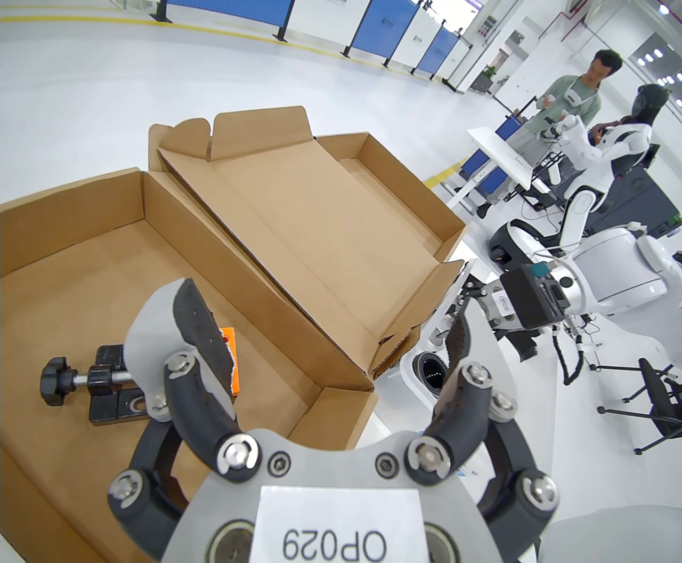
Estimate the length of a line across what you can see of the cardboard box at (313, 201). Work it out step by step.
Actual size: about 34.6 cm
Endpoints: (222, 114), (430, 314)
Size in pixels = sqrt((430 - 222)^2 + (314 - 114)^2) = 289 px
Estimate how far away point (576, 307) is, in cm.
30.9
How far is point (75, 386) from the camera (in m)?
0.170
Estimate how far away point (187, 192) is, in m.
0.262
